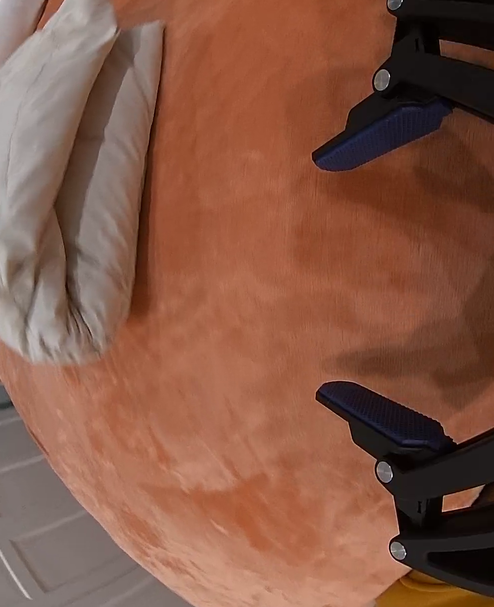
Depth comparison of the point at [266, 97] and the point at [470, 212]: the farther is the point at [266, 97].
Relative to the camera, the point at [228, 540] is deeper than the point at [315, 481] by 5.0 cm.
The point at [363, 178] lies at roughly 11.4 cm from the camera.
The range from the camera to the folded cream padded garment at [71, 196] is 15.4 cm.
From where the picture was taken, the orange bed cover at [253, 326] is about 15.7 cm away.
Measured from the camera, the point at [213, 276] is 16.9 cm away.
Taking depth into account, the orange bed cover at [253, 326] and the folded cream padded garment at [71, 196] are 12.9 cm apart.
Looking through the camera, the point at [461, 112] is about 8.3 cm away.
